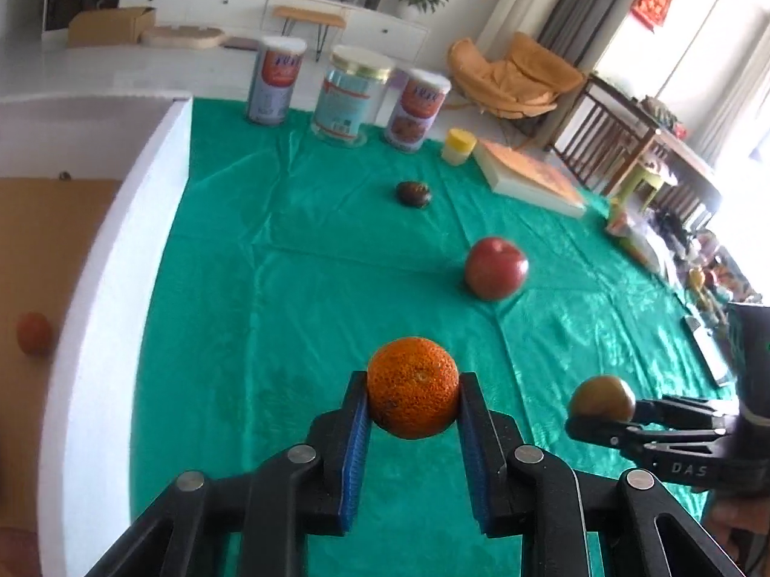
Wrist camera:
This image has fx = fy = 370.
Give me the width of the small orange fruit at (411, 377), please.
The physical width of the small orange fruit at (411, 377) comes out to 28 mm.
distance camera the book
The book is at a depth of 590 mm.
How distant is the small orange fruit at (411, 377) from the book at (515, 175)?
The small orange fruit at (411, 377) lies at a distance from the book at (515, 175) of about 554 mm.
